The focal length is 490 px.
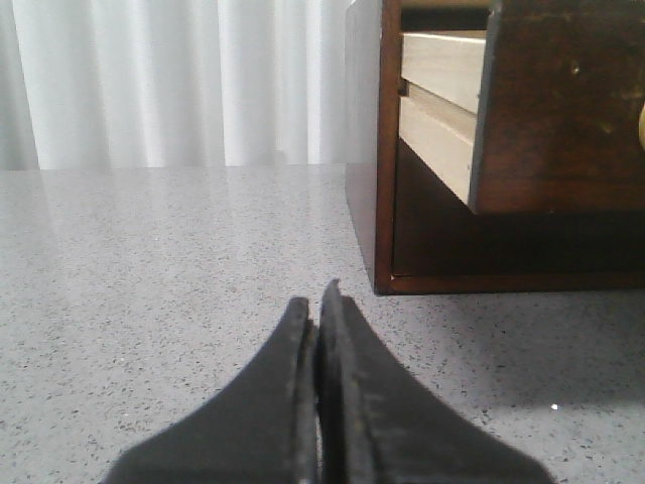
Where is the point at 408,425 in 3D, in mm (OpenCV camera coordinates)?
(11, 26, 62)

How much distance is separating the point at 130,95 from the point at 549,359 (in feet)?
2.15

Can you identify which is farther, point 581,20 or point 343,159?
point 343,159

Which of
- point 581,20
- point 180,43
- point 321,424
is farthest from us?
point 180,43

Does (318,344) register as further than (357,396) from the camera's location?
Yes

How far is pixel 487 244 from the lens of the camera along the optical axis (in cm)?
34.3

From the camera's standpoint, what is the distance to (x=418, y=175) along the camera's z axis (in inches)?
12.82

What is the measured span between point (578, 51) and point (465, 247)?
0.638ft

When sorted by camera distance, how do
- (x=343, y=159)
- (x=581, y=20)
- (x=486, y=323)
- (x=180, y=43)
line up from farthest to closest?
1. (x=343, y=159)
2. (x=180, y=43)
3. (x=486, y=323)
4. (x=581, y=20)

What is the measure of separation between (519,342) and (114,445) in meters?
0.22

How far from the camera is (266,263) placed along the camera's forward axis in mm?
410

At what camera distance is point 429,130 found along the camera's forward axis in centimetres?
24.7

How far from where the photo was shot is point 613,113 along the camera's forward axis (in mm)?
172

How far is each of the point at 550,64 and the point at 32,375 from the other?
29.2 cm

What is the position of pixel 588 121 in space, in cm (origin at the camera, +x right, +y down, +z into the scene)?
(9.1, -3.4, 17.2)

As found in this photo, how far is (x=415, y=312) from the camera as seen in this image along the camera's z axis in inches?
13.02

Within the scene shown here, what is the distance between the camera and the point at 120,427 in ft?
0.77

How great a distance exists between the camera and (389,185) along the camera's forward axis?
0.33 meters

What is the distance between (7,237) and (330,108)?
1.458 ft

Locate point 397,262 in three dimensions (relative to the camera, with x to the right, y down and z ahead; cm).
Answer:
(5.2, 3.0, 34.5)

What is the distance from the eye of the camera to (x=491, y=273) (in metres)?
0.35

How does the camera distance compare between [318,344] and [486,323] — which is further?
[486,323]

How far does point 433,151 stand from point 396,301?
0.14 meters
